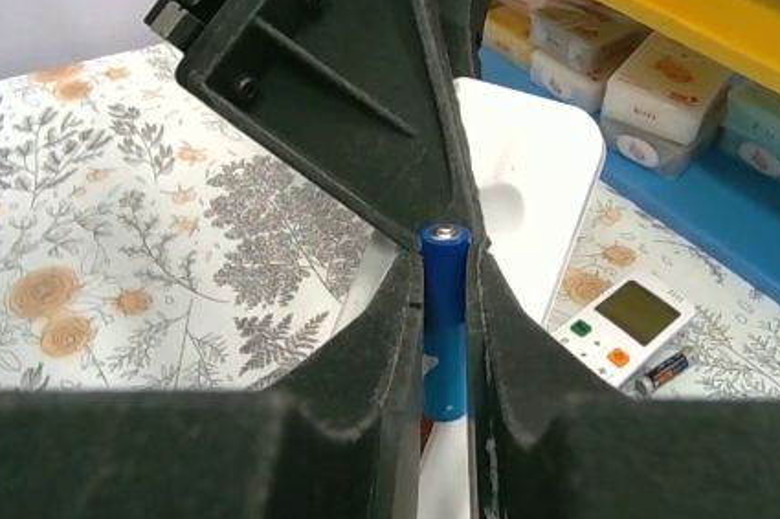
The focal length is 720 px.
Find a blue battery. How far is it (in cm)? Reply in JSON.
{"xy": [443, 242], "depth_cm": 13.7}
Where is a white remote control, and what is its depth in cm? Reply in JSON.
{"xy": [626, 325], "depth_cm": 40.3}
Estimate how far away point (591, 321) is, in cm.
40.4
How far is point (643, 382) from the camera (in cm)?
39.1
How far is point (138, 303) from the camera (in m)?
0.425
